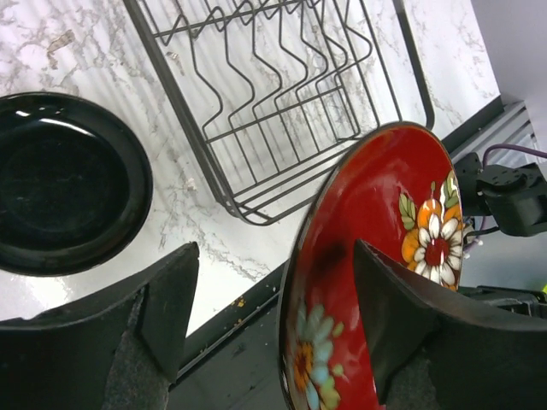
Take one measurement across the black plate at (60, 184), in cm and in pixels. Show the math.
Actual span ≈ 14.8 cm
Edge pixels: (76, 96), (76, 272)
Apparent span = 272 - 96 = 176 px
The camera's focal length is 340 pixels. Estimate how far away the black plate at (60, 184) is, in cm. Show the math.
Depth = focal length × actual span / apparent span = 340 × 14.8 / 176 = 28.6 cm
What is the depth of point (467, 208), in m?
0.49
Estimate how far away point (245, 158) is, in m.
0.37
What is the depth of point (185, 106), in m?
0.34
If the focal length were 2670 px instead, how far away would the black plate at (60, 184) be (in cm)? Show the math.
Depth = focal length × actual span / apparent span = 2670 × 14.8 / 176 = 224.5 cm
